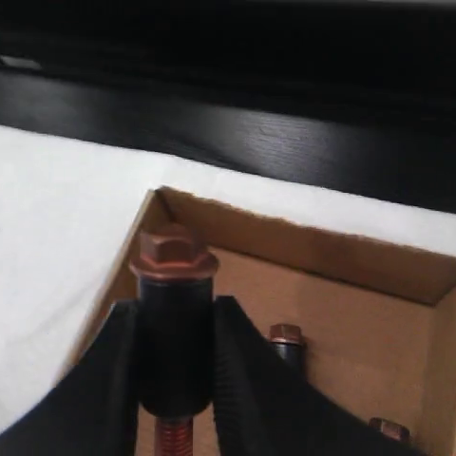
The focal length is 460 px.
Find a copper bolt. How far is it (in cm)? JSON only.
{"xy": [173, 254], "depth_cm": 10.5}
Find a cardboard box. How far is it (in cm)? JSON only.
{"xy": [382, 309], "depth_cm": 21.7}
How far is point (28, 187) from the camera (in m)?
0.278
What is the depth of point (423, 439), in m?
0.186
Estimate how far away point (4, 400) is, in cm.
21.6
